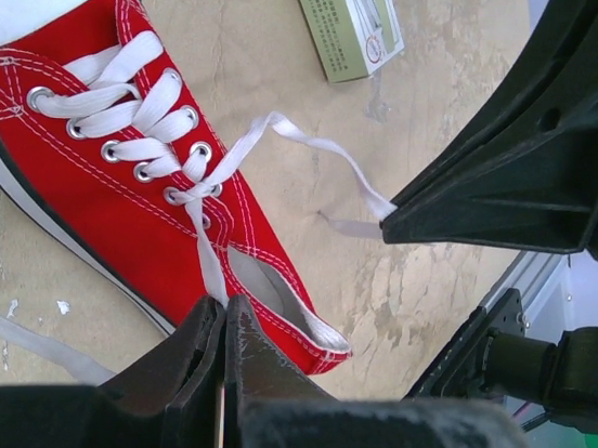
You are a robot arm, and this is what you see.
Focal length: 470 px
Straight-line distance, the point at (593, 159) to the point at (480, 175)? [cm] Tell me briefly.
Roughly 3.9 centimetres.
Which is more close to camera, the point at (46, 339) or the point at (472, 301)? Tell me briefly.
I'd say the point at (46, 339).
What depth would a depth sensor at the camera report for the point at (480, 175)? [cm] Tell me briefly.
I'd say 19.1 centimetres.
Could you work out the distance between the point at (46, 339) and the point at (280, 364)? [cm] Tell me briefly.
About 15.6 centimetres.
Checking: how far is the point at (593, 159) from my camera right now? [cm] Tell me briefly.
The point at (593, 159) sits about 18.3 centimetres away.
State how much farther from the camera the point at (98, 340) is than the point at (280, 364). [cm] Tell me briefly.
It's 12.6 centimetres deeper.
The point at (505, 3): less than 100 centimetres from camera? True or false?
True
